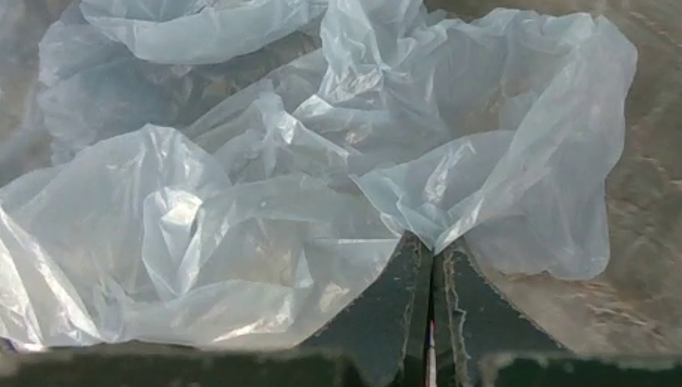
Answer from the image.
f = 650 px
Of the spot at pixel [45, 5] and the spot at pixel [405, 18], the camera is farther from the spot at pixel [45, 5].
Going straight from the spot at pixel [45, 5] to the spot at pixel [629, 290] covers 20 centimetres.
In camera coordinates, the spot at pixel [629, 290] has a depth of 18 centimetres.
